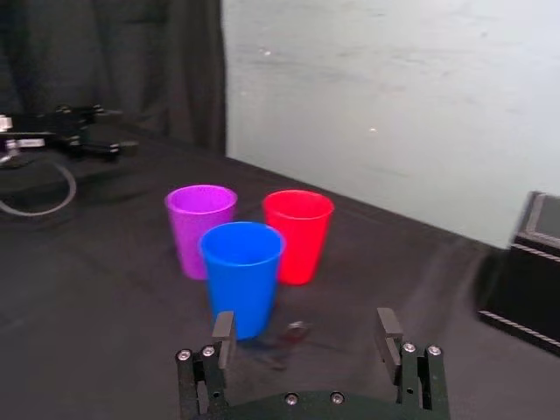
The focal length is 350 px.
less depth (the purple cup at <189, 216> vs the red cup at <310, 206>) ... the purple cup
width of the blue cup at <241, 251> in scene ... 2.0 inches
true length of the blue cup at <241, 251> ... 3.8 inches
